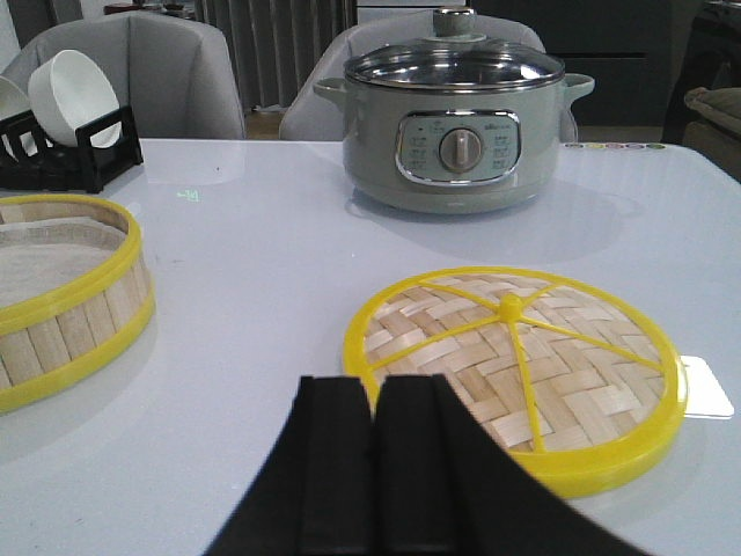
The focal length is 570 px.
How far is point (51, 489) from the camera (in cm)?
31.0
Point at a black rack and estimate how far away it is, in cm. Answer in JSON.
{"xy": [83, 167], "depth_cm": 66.8}
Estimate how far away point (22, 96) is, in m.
0.96
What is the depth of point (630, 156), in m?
0.78
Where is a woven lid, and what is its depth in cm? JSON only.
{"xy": [567, 375], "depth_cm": 33.5}
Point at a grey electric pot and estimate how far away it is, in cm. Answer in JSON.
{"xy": [454, 110], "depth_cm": 53.4}
